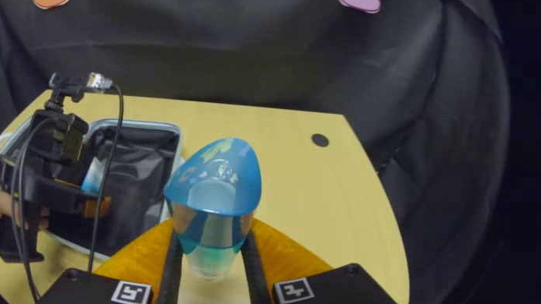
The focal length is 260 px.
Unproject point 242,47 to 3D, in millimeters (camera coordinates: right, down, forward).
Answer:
(-64, -323, 643)

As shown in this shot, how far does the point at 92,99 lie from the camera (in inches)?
26.04

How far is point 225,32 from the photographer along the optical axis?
0.61 metres

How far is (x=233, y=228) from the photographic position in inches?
3.92

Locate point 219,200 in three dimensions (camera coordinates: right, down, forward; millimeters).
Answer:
(-18, 21, 93)

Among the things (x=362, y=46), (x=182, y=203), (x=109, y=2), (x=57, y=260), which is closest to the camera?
(x=182, y=203)

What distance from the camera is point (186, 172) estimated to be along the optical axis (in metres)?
0.10

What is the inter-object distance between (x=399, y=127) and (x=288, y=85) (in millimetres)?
555

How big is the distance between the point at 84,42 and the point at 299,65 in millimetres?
658

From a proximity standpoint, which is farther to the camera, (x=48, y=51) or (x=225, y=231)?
(x=48, y=51)

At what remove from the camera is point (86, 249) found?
0.971ft

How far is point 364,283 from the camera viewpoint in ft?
0.25

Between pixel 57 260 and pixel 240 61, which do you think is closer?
pixel 57 260

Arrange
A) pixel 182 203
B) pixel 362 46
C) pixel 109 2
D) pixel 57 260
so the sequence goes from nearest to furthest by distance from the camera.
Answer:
pixel 182 203 → pixel 57 260 → pixel 109 2 → pixel 362 46

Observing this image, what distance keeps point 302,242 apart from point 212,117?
0.45 m

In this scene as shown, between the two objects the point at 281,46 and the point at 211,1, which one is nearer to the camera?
the point at 211,1

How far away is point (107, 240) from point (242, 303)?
25.0 centimetres

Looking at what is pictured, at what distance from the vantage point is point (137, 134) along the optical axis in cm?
49.9

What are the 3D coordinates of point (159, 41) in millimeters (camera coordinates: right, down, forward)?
(-294, -352, 605)

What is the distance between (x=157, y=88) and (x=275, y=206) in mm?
538

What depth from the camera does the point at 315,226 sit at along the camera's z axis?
491mm

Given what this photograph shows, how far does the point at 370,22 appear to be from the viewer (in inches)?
25.24

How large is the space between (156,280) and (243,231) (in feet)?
0.14
